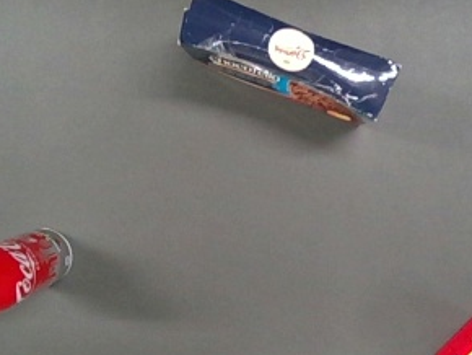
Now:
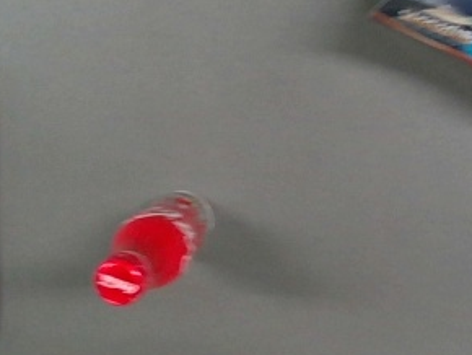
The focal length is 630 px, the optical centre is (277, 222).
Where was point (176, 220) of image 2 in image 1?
[14, 251]
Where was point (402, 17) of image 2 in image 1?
[215, 62]
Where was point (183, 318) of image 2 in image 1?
[51, 346]
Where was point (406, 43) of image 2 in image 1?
[234, 85]
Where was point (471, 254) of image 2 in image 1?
[310, 273]
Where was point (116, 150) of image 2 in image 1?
out of view
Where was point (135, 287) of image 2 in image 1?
out of view
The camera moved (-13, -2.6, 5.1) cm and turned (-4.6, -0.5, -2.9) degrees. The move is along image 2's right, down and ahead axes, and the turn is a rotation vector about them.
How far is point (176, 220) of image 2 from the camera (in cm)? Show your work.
Match in image 1: (14, 251)
Lens distortion: small
Without the rotation = (14, 251) rotated by (4.6, 0.5, 2.9) degrees = (20, 187)
Parallax in x = 20 − 176 = -156 px
Pixels from centre = 20 − 277 = -257 px
Depth = (focal length × move right − pixels from centre × move ahead) ÷ parallax = (630 × (-13) − (-257) × 5.1) ÷ (-156) = (-8190 − (-1310.7)) ÷ (-156) = -6879.3 ÷ (-156) = 44.1 cm
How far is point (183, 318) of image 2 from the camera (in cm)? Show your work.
Match in image 1: (51, 346)
Lens distortion: small
Without the rotation = (51, 346) rotated by (4.6, 0.5, 2.9) degrees = (55, 283)
Parallax in x = 55 − 183 = -128 px
Pixels from centre = 55 − 277 = -222 px
Depth = (focal length × move right − pixels from centre × move ahead) ÷ parallax = (630 × (-13) − (-222) × 5.1) ÷ (-128) = (-8190 − (-1132.2)) ÷ (-128) = -7057.8 ÷ (-128) = 55.1 cm
